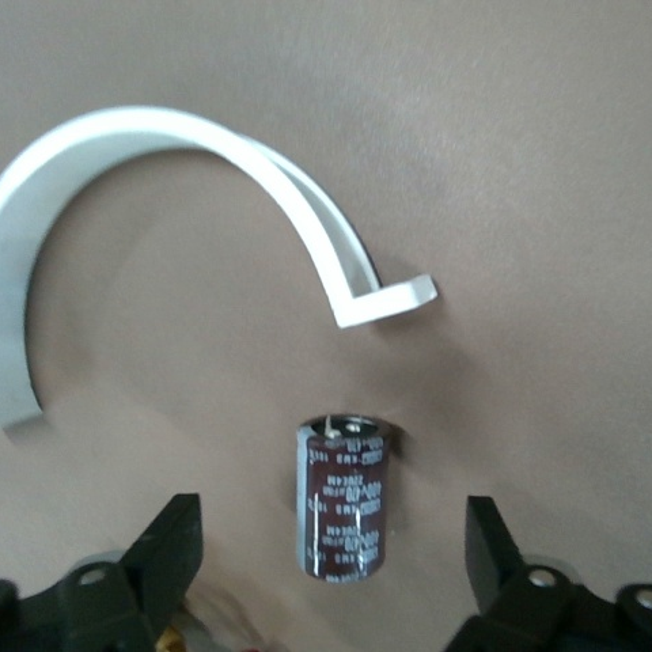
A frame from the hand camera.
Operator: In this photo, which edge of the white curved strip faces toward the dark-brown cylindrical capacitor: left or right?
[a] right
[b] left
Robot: [a] right
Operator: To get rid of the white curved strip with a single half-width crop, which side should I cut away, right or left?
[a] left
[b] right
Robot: [a] left
